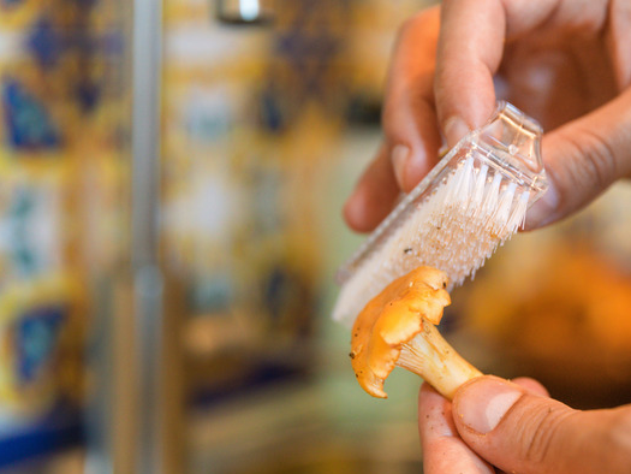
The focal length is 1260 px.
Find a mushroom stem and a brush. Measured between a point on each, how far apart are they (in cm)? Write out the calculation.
Mushroom stem: pixel (436, 361), depth ≈ 36.2 cm
Brush: pixel (453, 212), depth ≈ 34.8 cm
Offset in the image plane ≈ 4.3 cm
Depth offset = 36.2 - 34.8 = 1.4 cm
Distance = √(offset in the image plane² + depth offset²) = √(4.3² + 1.4²) = 4.5 cm
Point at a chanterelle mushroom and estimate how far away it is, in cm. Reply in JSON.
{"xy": [408, 336], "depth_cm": 32.9}
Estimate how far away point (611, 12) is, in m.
0.444
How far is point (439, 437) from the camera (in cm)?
34.5
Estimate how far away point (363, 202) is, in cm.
46.6
